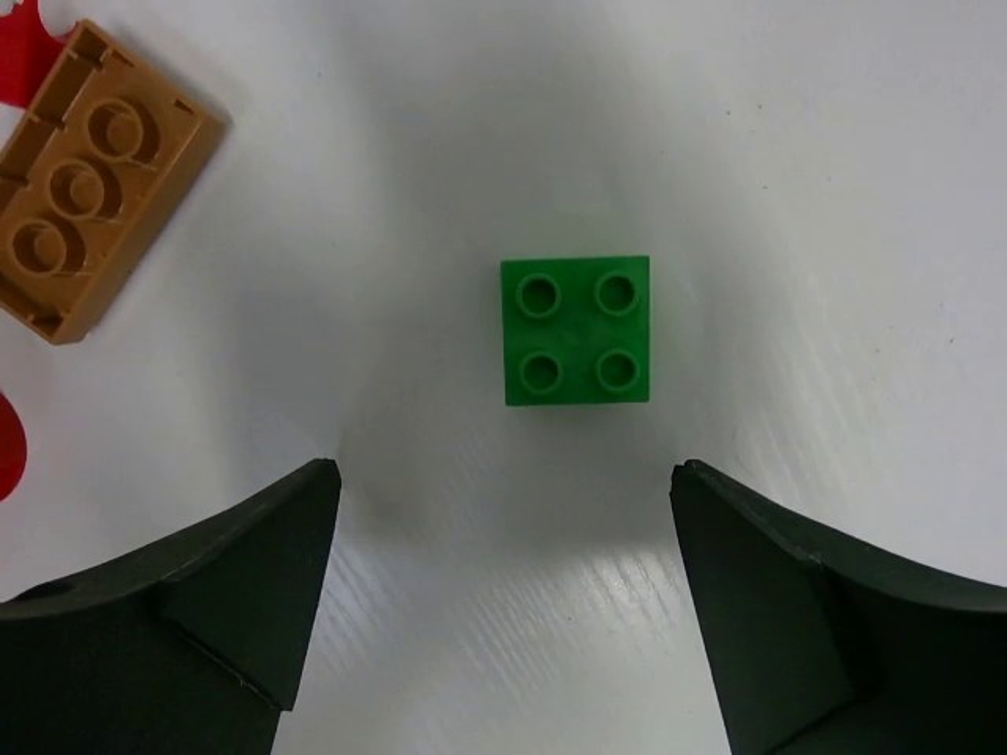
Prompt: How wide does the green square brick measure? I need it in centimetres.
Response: About 3.1 cm.

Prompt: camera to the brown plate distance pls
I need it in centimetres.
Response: About 14.0 cm.

